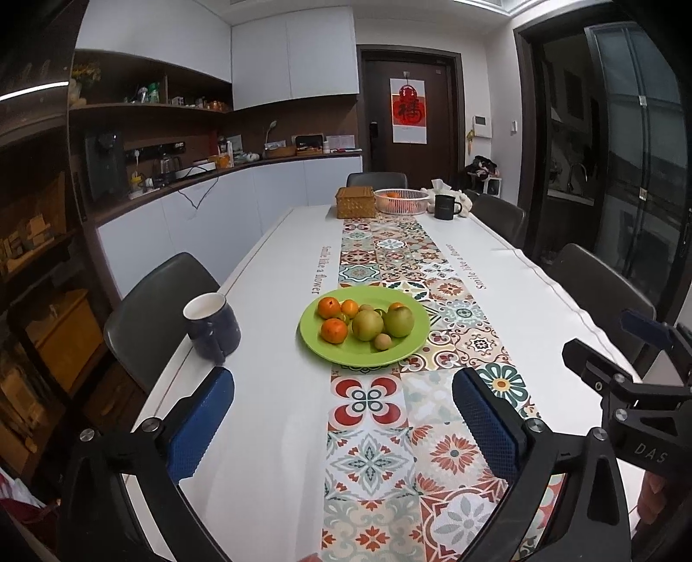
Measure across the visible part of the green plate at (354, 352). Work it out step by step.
Physical size ≈ 21.8 cm
Opposite edges: (299, 326), (429, 326)
Size in the image = 429 - 299 = 130 px
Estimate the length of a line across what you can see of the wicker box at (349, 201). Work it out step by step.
Physical size ≈ 15.4 cm
Opposite edges: (336, 202), (374, 201)
Size in the image = √((374 - 336)² + (202 - 201)²) = 38 px
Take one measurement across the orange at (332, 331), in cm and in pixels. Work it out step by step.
Physical size ≈ 4.3 cm
Opposite edges: (320, 331), (347, 331)
Size in the image = 347 - 320 = 27 px
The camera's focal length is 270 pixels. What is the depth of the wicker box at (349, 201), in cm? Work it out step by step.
Distance from the camera = focal length · physical size / size in the image = 270 · 15.4 / 38 = 109.4 cm
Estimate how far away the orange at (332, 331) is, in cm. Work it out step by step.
Distance from the camera = focal length · physical size / size in the image = 270 · 4.3 / 27 = 43.0 cm
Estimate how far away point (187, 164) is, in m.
1.606
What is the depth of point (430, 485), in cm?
22.0
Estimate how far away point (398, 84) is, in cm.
188.6
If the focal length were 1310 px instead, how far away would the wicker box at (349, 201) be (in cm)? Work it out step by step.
Distance from the camera = focal length · physical size / size in the image = 1310 · 15.4 / 38 = 530.9 cm
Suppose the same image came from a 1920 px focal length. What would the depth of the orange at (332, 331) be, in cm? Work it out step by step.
Distance from the camera = focal length · physical size / size in the image = 1920 · 4.3 / 27 = 305.8 cm
